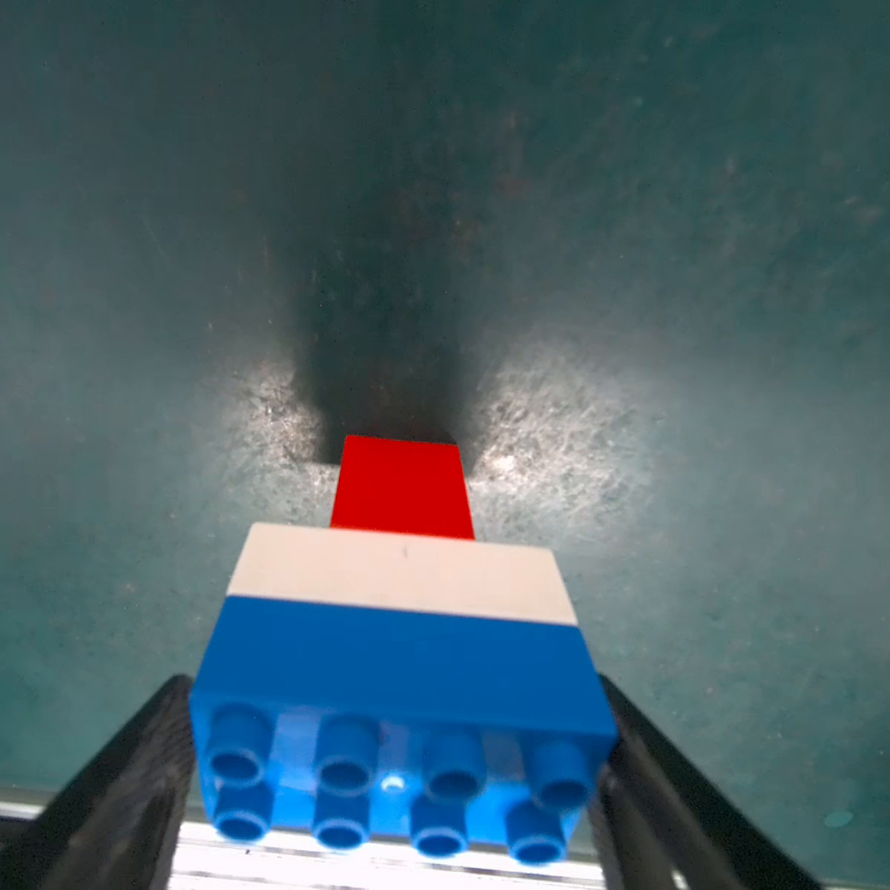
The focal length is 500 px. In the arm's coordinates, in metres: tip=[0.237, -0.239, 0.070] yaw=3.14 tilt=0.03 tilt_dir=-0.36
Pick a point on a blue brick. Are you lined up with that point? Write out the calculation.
Blue brick: pixel (401, 671)
Spot straight below the gripper: (386, 715)
Error right in the image ≈ 0.003 m
Error up in the image ≈ 0.023 m
Image right, in the arm's axes = (cos(yaw), sin(yaw)) = (cos(3.14), sin(3.14)) = (-1.000, 0.002)
Image up, in the arm's axes = (-sin(yaw), cos(yaw)) = (-0.002, -1.000)
Move = error right × image right + error up × image up = 0.003 × (-1.000, 0.002) + 0.023 × (-0.002, -1.000) = (-0.003, -0.023) m
Goal = tip + move = (0.237, -0.239) + (-0.003, -0.023) = (0.234, -0.262) m
Length of the move = √((-0.003)² + (-0.023)²) = 0.023 m
Lined up (within 0.02 m)? 0.023 ≥ 0.02, so no
